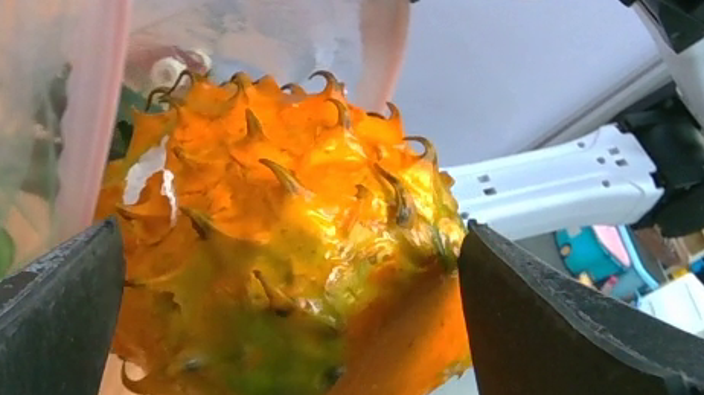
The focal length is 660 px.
the spiky orange-and-green toy fruit @ 293,324 distance to camera (inches): 5
